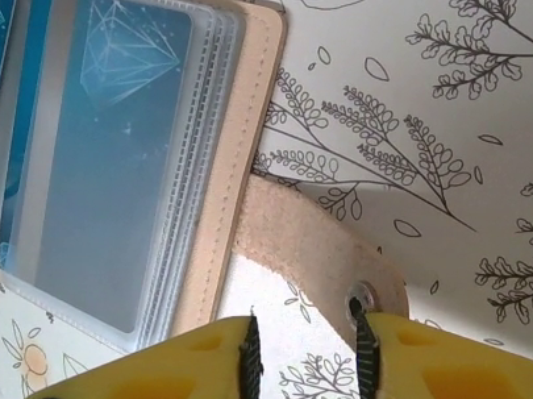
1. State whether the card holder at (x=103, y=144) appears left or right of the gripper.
Looks like left.
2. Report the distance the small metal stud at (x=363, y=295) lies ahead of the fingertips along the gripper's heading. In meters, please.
0.020 m more.
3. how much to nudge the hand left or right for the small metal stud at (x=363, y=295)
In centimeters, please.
1.3 cm right, approximately.
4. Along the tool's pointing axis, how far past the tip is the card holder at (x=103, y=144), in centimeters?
About 5.6 cm.
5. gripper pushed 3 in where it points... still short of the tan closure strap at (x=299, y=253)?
Nope
